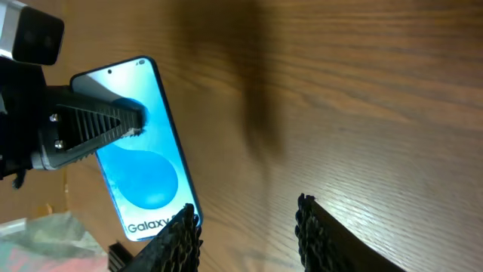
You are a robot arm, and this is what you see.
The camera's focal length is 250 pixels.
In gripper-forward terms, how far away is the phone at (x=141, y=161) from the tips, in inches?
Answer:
Roughly 4.4 in.
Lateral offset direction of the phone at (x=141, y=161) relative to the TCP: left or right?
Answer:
Left.
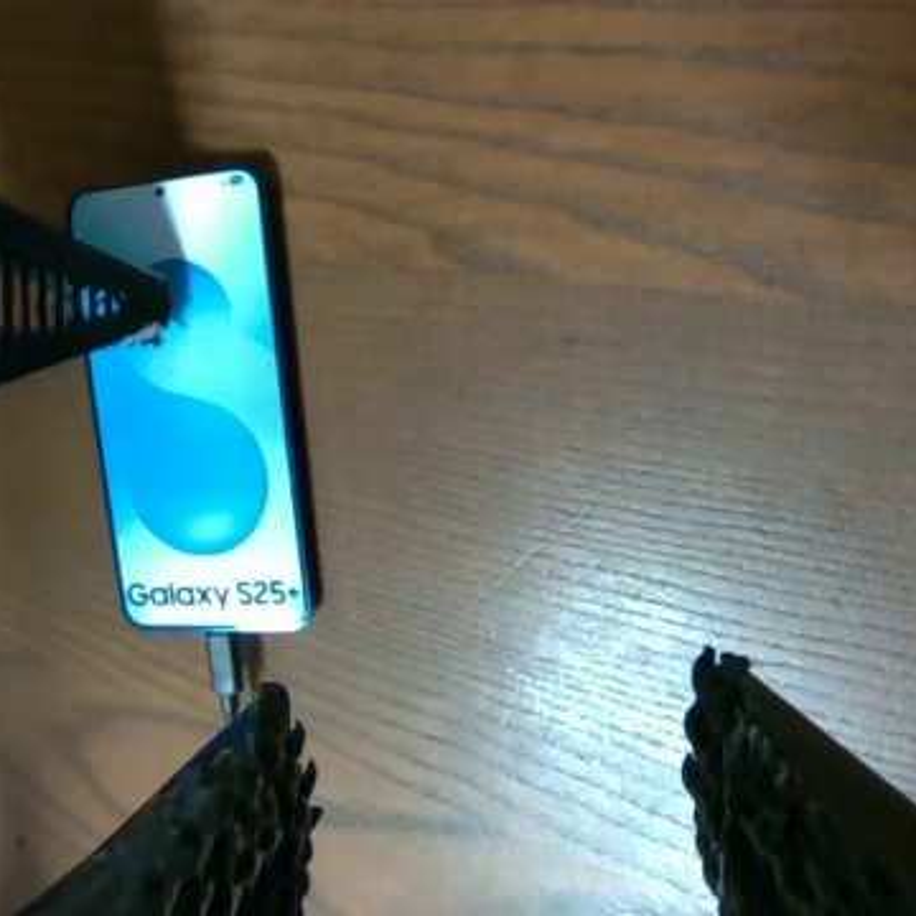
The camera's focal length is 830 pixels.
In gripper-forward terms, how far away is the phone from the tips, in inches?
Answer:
Roughly 7.6 in.
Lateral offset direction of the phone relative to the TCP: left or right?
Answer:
Left.
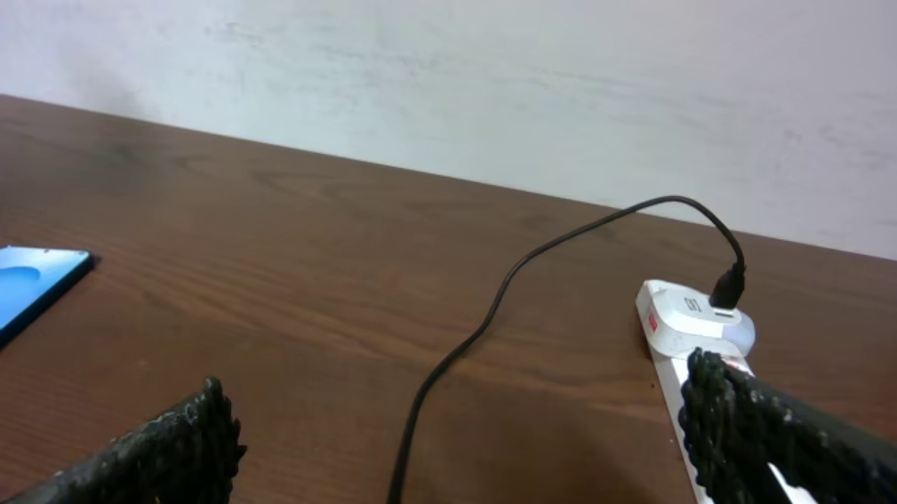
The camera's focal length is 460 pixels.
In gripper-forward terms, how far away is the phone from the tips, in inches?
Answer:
Roughly 9.4 in.
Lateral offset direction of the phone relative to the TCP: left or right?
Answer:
Left.
